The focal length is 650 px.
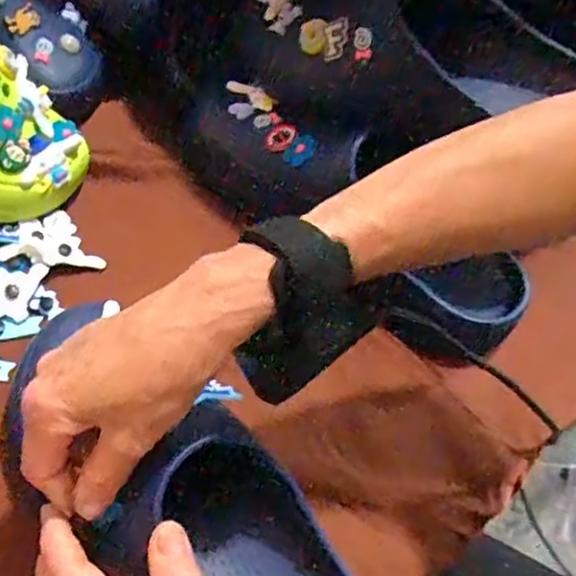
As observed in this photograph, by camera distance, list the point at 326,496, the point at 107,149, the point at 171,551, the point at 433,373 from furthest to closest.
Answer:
the point at 107,149
the point at 433,373
the point at 326,496
the point at 171,551

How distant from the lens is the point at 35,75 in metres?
0.523

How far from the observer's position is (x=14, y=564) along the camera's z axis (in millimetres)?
358

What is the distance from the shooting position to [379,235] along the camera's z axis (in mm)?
289

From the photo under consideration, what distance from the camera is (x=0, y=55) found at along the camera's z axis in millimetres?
452

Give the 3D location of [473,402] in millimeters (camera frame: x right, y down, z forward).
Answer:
(129, 81, 483)

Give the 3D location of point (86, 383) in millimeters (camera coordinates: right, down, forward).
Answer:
(-86, 41, 267)

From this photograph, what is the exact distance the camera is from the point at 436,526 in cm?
43.2

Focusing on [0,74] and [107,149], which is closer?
[0,74]

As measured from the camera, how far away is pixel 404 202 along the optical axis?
0.293 m

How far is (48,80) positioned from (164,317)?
343mm

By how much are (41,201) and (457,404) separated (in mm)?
344

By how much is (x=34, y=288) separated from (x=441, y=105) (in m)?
0.315

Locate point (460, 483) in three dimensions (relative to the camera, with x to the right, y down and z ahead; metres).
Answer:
(0.111, 0.129, 0.447)

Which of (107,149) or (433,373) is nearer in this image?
(433,373)

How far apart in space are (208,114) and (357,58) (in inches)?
5.44

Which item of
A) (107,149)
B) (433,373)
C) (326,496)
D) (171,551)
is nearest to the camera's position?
(171,551)

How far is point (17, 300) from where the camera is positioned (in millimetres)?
452

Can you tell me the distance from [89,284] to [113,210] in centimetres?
7.5

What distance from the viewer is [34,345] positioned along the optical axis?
442mm

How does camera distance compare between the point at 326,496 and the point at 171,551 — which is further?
the point at 326,496

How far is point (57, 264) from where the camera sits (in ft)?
1.549

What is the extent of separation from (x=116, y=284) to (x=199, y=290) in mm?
226
